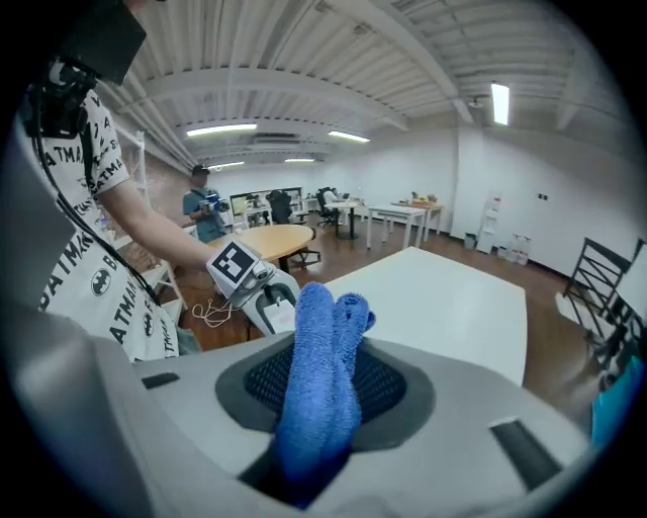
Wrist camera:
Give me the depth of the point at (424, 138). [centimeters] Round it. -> 256 centimeters
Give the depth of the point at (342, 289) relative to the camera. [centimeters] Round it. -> 50 centimeters
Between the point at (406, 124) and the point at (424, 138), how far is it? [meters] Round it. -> 0.57 meters
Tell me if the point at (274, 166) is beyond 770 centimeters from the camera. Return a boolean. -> false
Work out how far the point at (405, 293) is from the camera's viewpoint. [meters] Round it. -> 0.44 meters
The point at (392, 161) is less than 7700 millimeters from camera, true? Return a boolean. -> true
